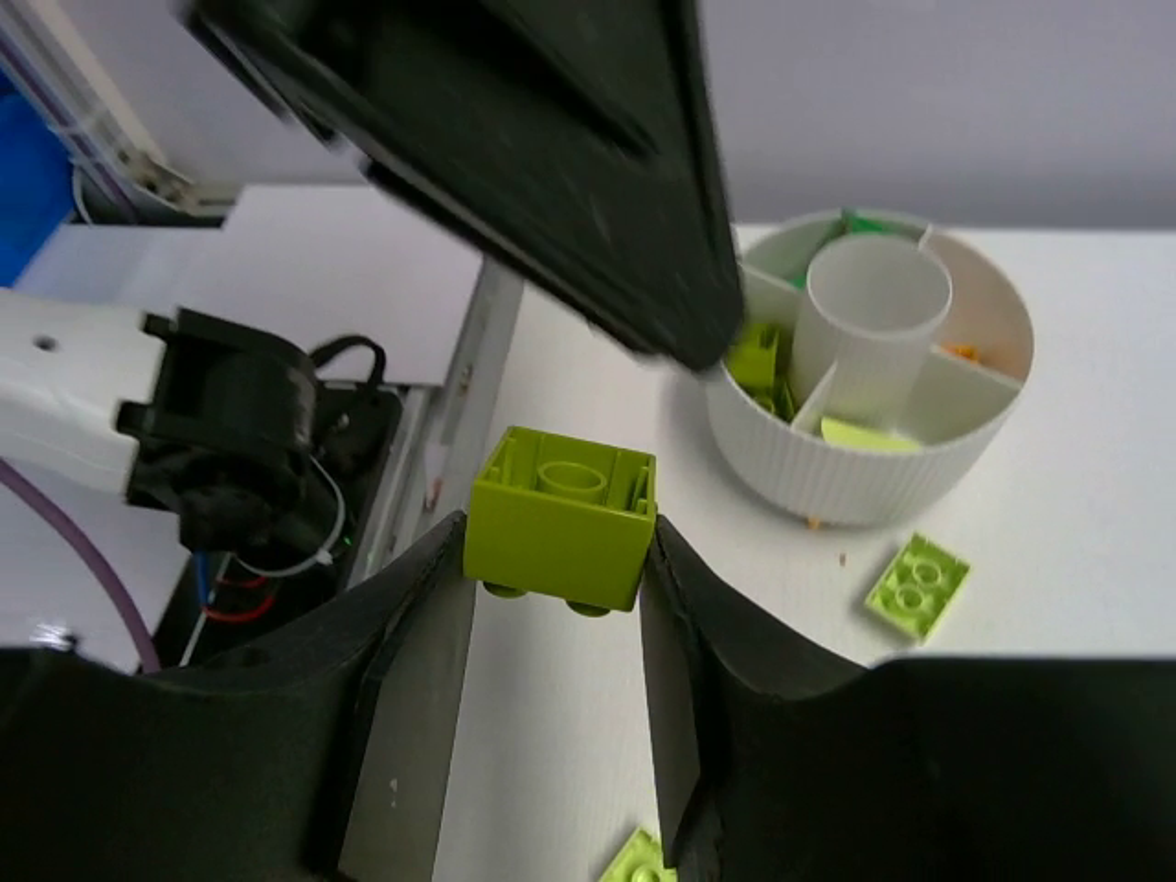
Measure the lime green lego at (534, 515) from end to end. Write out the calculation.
Actual size: about 3.1 cm
Edges: (471, 502), (649, 540)
Size in the image = sqrt((649 - 471)^2 + (540 - 502)^2) = 182 px
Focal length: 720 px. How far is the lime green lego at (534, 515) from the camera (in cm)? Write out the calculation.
Depth = focal length * actual size / size in the image = 720 * 3.1 / 182 = 12.3 cm
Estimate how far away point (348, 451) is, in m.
0.433
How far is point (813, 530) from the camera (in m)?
0.386
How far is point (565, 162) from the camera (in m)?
0.109
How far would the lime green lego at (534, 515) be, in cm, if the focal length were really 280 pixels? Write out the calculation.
Depth = focal length * actual size / size in the image = 280 * 3.1 / 182 = 4.8 cm
